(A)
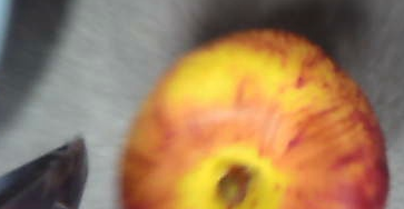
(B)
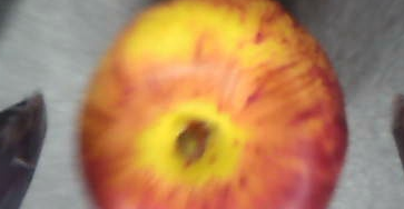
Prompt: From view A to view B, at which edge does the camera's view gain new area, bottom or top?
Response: Bottom.

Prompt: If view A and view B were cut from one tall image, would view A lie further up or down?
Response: Up.

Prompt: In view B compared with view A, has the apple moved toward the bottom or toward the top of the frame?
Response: Toward the top.

